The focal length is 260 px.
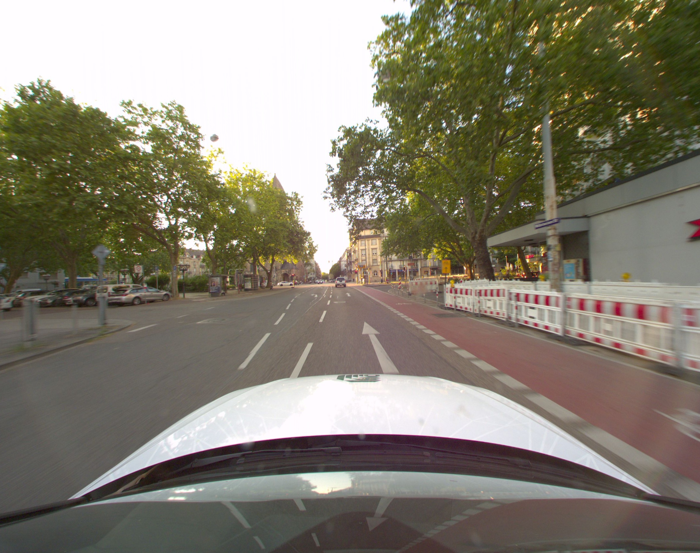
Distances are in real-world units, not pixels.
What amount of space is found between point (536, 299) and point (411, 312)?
4.90 m

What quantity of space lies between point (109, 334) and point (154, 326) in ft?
4.21

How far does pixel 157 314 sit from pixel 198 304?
220 inches

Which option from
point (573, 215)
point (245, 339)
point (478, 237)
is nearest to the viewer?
point (245, 339)

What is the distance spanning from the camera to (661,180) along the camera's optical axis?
783 cm

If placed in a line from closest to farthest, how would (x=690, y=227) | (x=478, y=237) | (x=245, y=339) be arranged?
(x=245, y=339) < (x=690, y=227) < (x=478, y=237)

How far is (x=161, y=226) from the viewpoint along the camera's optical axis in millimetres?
27083

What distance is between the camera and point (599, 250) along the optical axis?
33.2 ft

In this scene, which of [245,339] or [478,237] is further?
[478,237]

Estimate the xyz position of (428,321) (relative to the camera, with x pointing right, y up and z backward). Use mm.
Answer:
(2458, -1526, -8735)

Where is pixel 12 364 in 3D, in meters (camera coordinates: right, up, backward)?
(-6.88, -1.78, -5.26)

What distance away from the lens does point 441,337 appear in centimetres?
655

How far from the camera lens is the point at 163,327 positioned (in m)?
9.01

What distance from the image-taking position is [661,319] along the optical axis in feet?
13.6

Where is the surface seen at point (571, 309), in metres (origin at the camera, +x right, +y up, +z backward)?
(4.91, -0.78, -5.94)

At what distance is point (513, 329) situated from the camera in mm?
7270

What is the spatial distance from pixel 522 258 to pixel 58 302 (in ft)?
163

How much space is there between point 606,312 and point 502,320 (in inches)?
125

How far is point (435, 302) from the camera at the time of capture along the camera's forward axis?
49.5ft

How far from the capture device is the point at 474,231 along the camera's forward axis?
17.1 meters

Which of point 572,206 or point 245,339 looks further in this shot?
point 572,206

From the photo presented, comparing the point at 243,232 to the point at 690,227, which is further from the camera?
the point at 243,232

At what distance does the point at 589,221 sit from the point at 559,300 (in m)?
6.91
